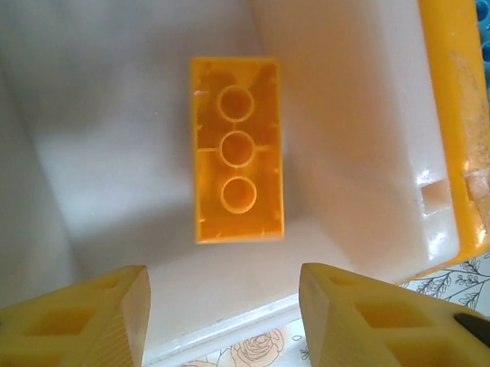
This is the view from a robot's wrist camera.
[request] In the image, which vertical direction moves the gripper toward the white container located at x=64, y=37?
A: down
B: up
[reply] B
[request] right or left: which way should the white container located at x=64, y=37 be moved, in this photo, to come into line with the gripper?
A: left
B: right
[reply] B
